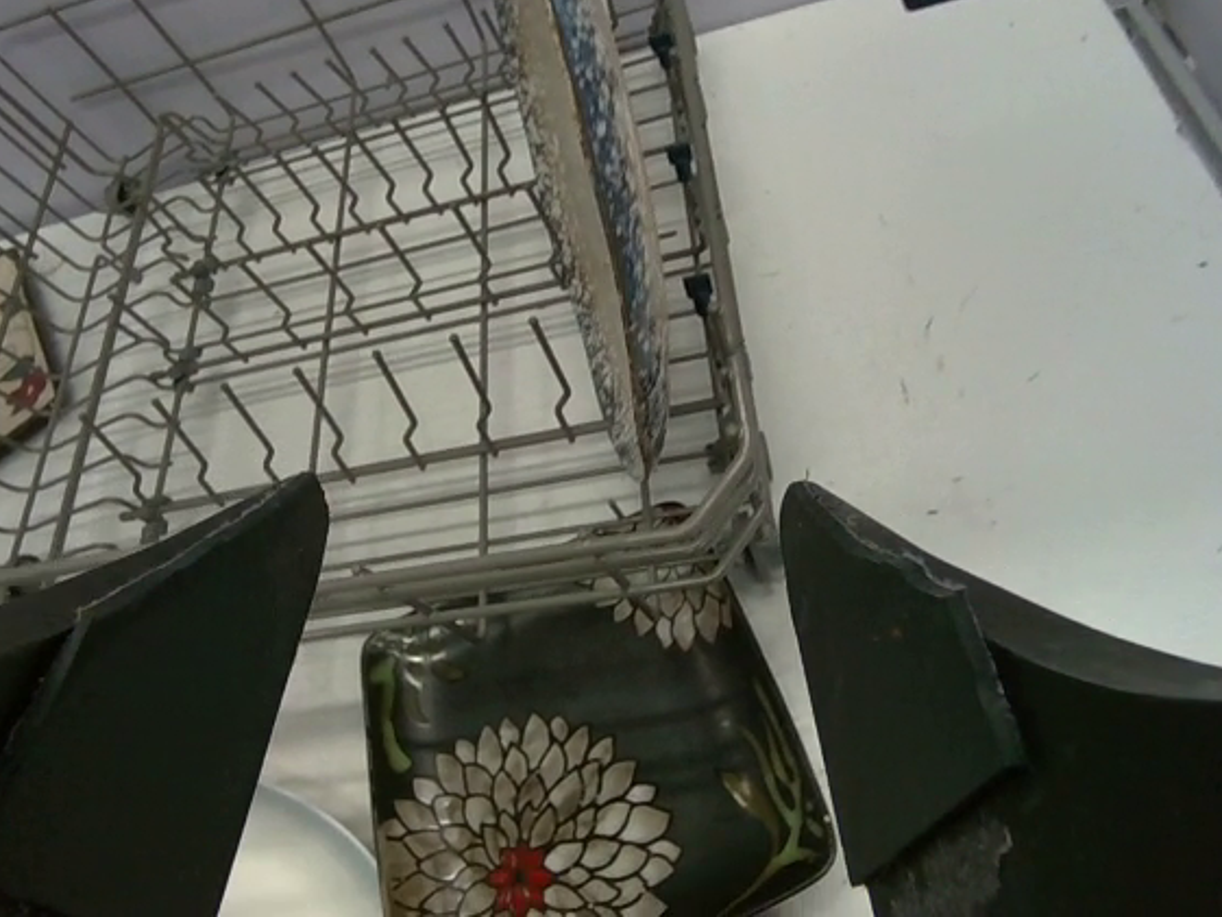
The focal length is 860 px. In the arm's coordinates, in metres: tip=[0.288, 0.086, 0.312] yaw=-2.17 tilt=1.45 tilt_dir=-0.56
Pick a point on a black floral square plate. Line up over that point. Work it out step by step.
Black floral square plate: at (593, 759)
Where the gripper would land: (761, 757)
Gap right in the picture ≈ -0.078 m
Gap up in the picture ≈ 0.005 m
Picture right, in the arm's axes = (cos(yaw), sin(yaw)) = (cos(-2.17), sin(-2.17)) = (-0.564, -0.826)
Picture up, in the arm's axes = (-sin(yaw), cos(yaw)) = (0.826, -0.564)
Move = gap right · picture right + gap up · picture up = -0.078 · (-0.564, -0.826) + 0.005 · (0.826, -0.564) = (0.048, 0.062) m
Goal = tip + move = (0.288, 0.086) + (0.048, 0.062) = (0.336, 0.148) m
Length of the move = √(0.048² + 0.062²) = 0.078 m
Lined up to begin with (within 0.02 m)? 0.078 ≥ 0.02, so no
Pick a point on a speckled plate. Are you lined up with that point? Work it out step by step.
Speckled plate: at (554, 18)
Where the gripper would land: (761, 757)
Gap right in the picture ≈ -0.006 m
Gap up in the picture ≈ 0.149 m
Picture right, in the arm's axes = (cos(yaw), sin(yaw)) = (cos(-2.17), sin(-2.17)) = (-0.564, -0.826)
Picture up, in the arm's axes = (-sin(yaw), cos(yaw)) = (0.826, -0.564)
Move = gap right · picture right + gap up · picture up = -0.006 · (-0.564, -0.826) + 0.149 · (0.826, -0.564) = (0.126, -0.079) m
Goal = tip + move = (0.288, 0.086) + (0.126, -0.079) = (0.414, 0.007) m
Length of the move = √(0.126² + (-0.079)²) = 0.149 m
Lined up (within 0.02 m)? 0.149 ≥ 0.02, so no
